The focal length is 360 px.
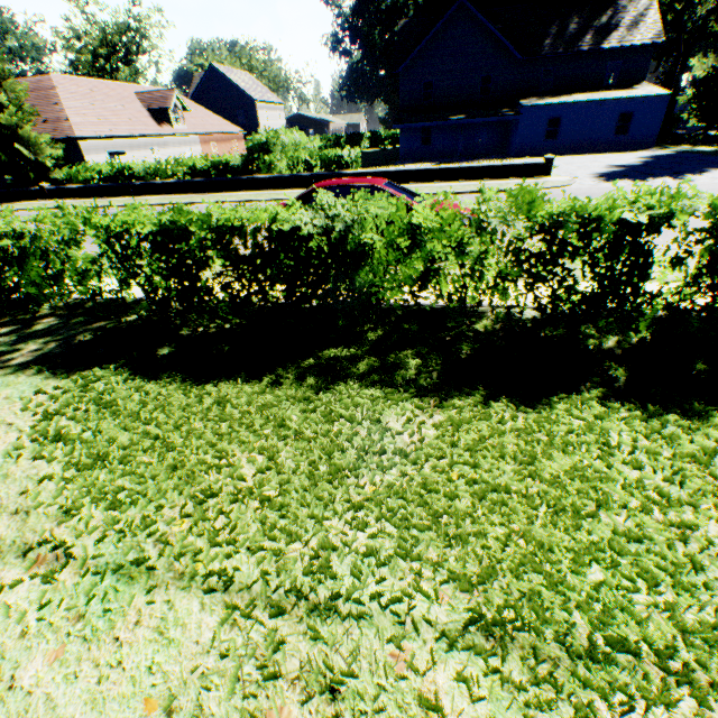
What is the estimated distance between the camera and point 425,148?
3506 centimetres

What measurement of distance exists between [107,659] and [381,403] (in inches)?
112

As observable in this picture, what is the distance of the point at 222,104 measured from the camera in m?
49.6

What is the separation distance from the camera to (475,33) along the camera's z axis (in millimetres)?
30000

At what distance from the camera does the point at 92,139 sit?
25.6m

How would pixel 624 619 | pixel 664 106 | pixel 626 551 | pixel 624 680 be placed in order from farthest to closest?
pixel 664 106 > pixel 626 551 > pixel 624 619 > pixel 624 680

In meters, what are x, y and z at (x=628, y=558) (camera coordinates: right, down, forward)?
(1.84, 1.36, 2.44)

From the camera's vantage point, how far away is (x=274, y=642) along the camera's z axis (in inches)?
84.4

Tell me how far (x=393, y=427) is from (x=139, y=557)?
232 cm

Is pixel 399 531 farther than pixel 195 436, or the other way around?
pixel 195 436

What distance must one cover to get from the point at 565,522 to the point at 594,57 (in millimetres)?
41282

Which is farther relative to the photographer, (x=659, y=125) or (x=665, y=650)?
(x=659, y=125)

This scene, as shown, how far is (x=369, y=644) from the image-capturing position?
84.7 inches

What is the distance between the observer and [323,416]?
3838 millimetres

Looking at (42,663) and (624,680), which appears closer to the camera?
(624,680)

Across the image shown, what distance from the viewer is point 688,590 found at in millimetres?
2256

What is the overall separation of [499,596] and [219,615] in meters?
1.82

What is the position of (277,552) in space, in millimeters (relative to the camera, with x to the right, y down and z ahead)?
(-589, 1400, 2598)

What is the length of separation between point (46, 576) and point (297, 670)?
199cm

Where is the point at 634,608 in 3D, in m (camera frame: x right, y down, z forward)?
(1.70, 1.54, 2.22)

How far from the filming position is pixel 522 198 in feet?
13.8

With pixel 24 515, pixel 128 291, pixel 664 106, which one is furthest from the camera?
pixel 664 106

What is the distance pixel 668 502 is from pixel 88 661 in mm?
4145
